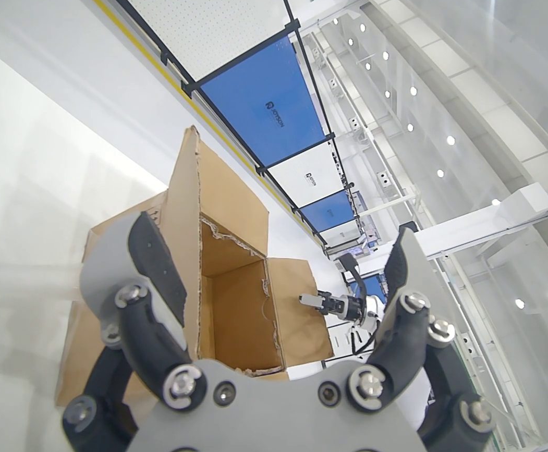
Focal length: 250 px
**How far is the spot at pixel (544, 231) beyond the box at (277, 261) as seen from the camera in m? Round it.**
3.4 m.

**Compared with the spot at pixel (51, 79), is the spot at pixel (512, 152) closer to the camera? Yes or no?**
No.

**Please determine how far apart the box at (277, 261) and the spot at pixel (51, 79) are. (Unit: m) Round it.**
1.4 m.

**what is distance of the spot at pixel (84, 42) to the camera
(Unit: m) Round it.**
1.4 m.

